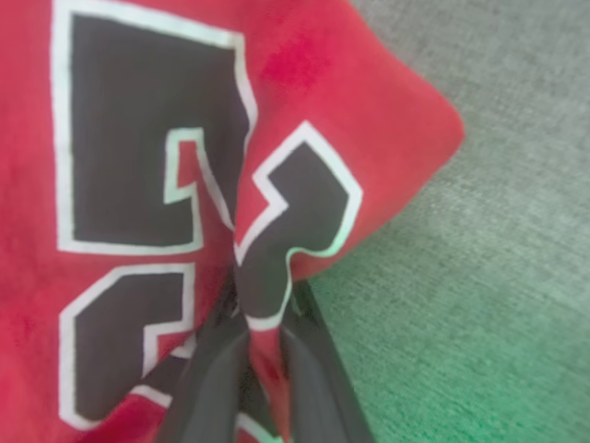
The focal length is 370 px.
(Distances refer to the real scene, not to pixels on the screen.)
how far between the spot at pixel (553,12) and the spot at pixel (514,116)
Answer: 2.6 centimeters
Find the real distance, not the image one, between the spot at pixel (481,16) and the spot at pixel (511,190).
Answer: 4.1 centimeters
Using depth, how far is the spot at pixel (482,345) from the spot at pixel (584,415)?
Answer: 2.6 centimeters
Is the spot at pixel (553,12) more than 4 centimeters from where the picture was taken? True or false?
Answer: true
